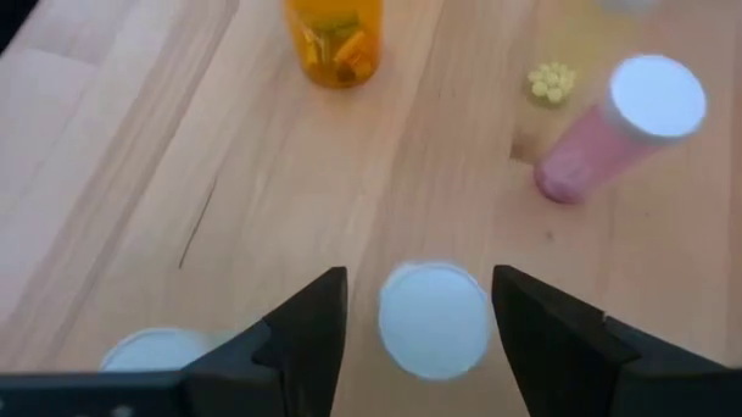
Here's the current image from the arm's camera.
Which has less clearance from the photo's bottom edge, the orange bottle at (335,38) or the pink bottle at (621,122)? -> the pink bottle
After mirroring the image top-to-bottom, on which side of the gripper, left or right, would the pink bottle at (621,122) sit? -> right
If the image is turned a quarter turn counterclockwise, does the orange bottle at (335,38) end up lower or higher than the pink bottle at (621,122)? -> lower
